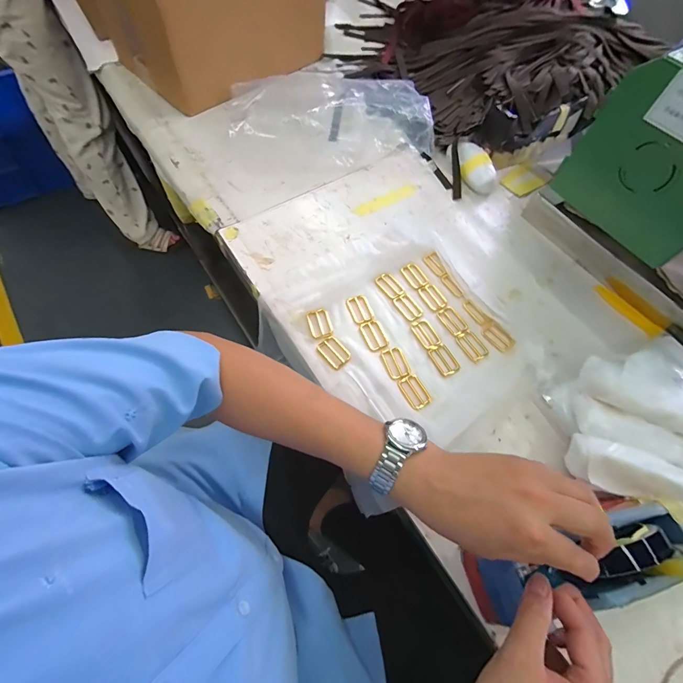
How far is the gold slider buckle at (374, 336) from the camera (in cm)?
50.9
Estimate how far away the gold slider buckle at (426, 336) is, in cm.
51.2
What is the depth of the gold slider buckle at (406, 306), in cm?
53.7
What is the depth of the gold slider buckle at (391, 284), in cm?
54.7
